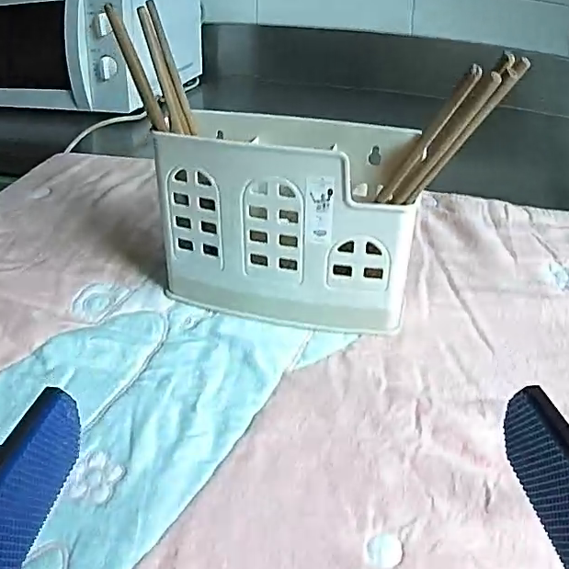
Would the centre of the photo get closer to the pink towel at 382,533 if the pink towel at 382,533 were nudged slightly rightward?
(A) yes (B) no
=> B
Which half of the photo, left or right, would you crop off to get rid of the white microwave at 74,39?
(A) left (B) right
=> A
